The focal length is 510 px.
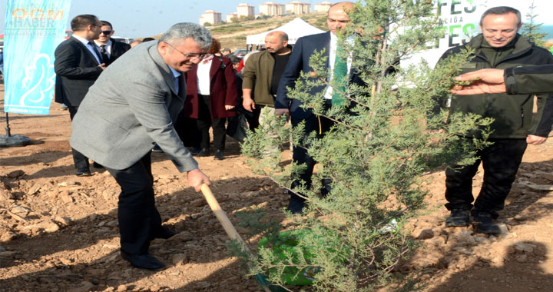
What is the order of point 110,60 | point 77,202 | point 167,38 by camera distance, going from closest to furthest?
point 167,38
point 77,202
point 110,60

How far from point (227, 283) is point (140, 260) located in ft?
2.26

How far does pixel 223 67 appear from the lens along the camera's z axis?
23.2ft

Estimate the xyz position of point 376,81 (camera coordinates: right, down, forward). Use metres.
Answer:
(0.52, -0.33, 2.62)

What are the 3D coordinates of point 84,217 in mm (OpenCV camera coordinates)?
(-1789, 671, 4738)

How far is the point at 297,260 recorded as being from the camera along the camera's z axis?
2895mm

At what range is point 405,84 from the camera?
246 cm

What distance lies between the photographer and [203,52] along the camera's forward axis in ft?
9.77

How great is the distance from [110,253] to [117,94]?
1410mm

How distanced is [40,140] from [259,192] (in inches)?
195

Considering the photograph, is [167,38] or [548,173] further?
[548,173]

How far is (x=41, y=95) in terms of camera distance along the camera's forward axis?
724 cm

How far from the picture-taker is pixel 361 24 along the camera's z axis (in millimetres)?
2490

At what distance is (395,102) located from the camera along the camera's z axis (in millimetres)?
2457

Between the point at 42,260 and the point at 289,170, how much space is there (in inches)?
90.3

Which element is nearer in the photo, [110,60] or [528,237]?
[528,237]

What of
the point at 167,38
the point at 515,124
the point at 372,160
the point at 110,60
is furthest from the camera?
the point at 110,60

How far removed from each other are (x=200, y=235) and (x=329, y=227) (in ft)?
6.66

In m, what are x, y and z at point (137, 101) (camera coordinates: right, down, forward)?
(-0.83, -0.27, 3.02)

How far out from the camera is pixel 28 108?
7324 millimetres

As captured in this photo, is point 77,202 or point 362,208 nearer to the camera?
point 362,208

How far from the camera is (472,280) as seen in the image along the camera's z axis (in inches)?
132

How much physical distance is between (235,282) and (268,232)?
759 mm
